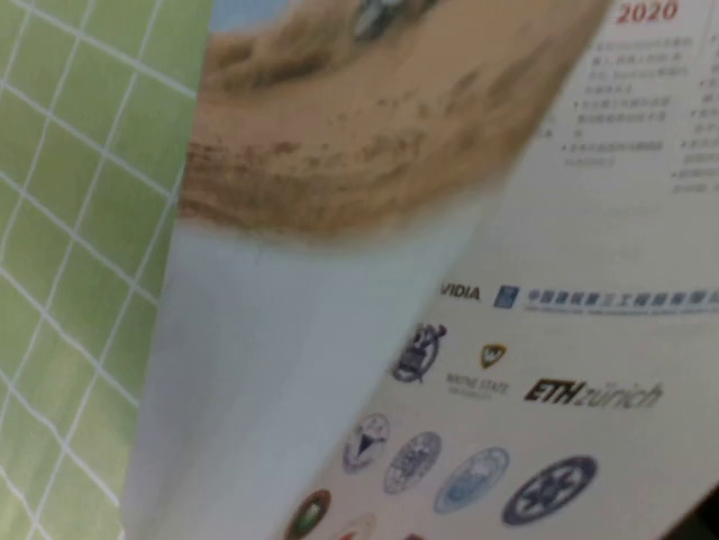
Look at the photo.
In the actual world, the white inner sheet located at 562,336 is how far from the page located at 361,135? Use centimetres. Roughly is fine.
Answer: approx. 9 cm
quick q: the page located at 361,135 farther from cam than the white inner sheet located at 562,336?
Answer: yep
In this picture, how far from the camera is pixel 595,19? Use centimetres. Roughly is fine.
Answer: approx. 18 cm
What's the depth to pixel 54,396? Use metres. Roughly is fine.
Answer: approx. 0.30 m
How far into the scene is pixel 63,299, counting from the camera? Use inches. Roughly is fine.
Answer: approx. 12 in
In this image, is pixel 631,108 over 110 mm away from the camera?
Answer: yep
